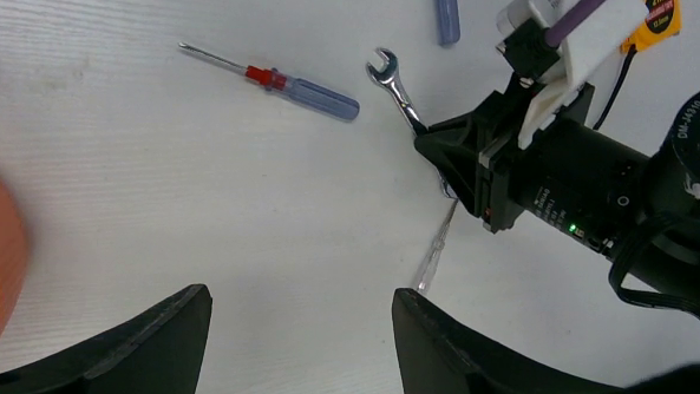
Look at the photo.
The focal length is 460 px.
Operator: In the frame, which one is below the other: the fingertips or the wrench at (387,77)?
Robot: The fingertips
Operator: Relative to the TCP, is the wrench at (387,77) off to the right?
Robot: Yep
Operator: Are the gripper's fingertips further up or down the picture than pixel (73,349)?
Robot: Up
